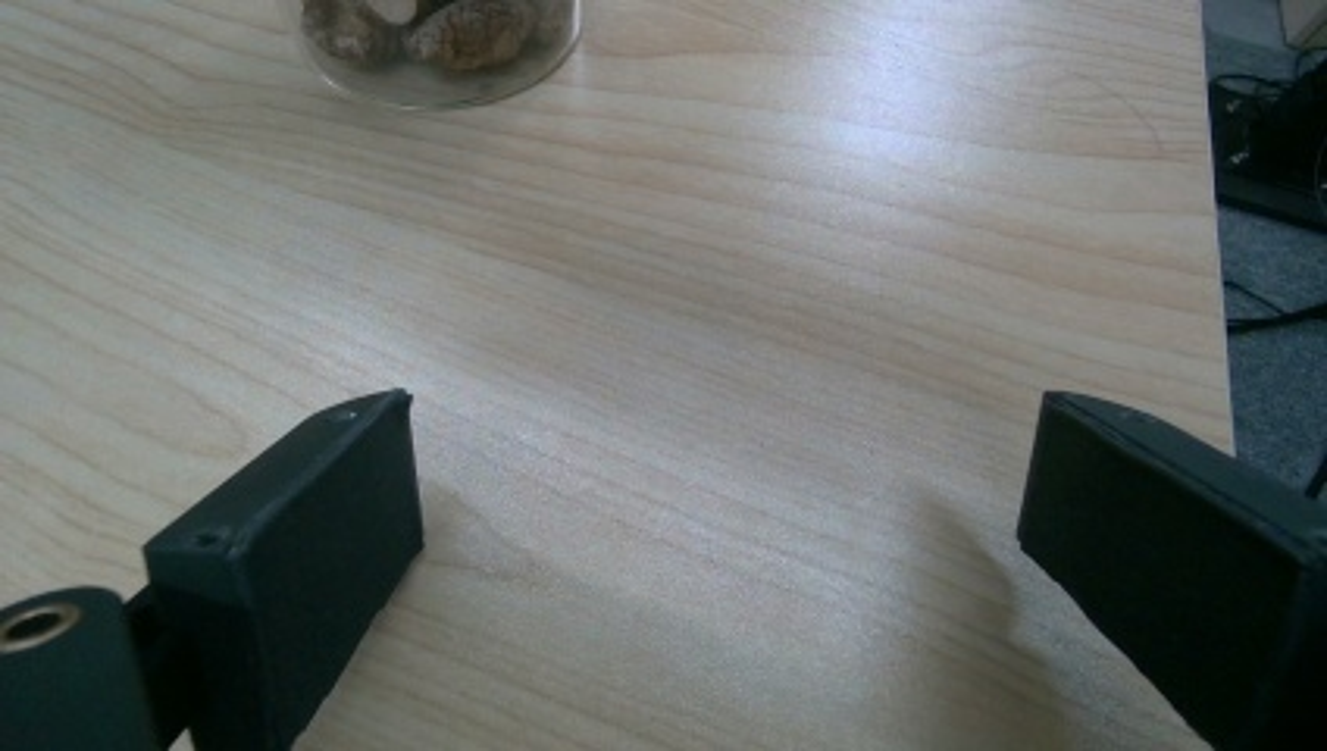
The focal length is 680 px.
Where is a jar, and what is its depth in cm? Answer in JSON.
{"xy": [411, 54], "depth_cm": 13.1}
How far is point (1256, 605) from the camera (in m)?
0.060
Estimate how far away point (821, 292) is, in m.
0.125
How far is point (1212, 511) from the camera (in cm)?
6.3
